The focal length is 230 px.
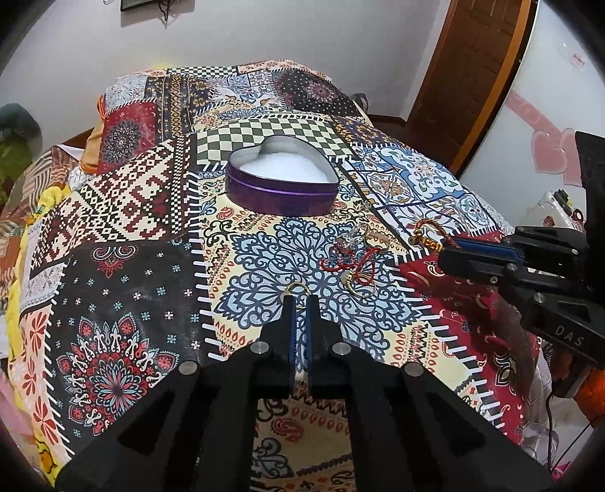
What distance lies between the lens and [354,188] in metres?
0.247

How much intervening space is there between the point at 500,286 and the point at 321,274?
11.9cm

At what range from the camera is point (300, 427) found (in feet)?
0.307

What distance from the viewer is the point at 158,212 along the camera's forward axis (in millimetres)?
189

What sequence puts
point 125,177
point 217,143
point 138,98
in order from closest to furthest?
1. point 125,177
2. point 217,143
3. point 138,98

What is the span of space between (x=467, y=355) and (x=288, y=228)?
0.164 metres

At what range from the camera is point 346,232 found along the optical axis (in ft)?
0.640

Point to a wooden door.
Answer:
[469,76]

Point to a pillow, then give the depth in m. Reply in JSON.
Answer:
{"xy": [125, 133], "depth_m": 0.367}

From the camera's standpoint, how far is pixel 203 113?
1.418 feet

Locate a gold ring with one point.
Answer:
(297, 290)

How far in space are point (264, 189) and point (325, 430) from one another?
169 mm

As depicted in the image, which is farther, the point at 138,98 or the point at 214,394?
the point at 138,98

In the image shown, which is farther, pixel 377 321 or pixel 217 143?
pixel 217 143

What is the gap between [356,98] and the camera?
1.363 metres

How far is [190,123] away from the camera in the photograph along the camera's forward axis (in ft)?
1.423

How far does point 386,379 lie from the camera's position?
2.51 inches

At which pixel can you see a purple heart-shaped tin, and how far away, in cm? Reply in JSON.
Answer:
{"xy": [282, 187], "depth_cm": 17.7}

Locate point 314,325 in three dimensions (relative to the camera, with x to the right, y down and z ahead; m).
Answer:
(0.005, 0.034, 0.094)

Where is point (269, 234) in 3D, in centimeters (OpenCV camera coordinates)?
(-2.6, -0.7, 17.8)

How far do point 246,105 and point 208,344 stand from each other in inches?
19.37
